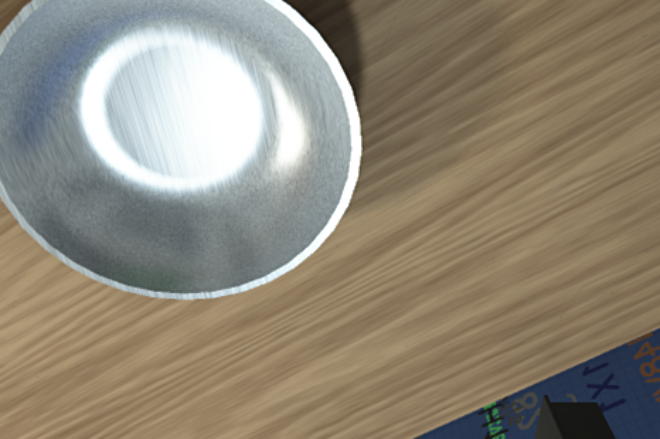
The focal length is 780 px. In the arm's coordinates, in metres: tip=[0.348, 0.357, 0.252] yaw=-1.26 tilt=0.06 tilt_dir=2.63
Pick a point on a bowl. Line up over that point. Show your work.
Bowl: at (169, 129)
Going straight down, the gripper lands at: (292, 42)
Offset right in the image ≈ -0.048 m
Offset up in the image ≈ -0.044 m
Image right, in the arm's axes = (cos(yaw), sin(yaw)) = (cos(-1.26), sin(-1.26)) = (0.306, -0.952)
Image up, in the arm's axes = (-sin(yaw), cos(yaw)) = (0.952, 0.306)
Move = offset right · image right + offset up · image up = -0.048 · (0.306, -0.952) + (-0.044) · (0.952, 0.306) = (-0.057, 0.032) m
Target = tip + move = (0.348, 0.357) + (-0.057, 0.032) = (0.291, 0.389) m
Length of the move = √((-0.057)² + 0.032²) = 0.065 m
Lined up before moving (within 0.02 m)? 0.065 ≥ 0.02, so no
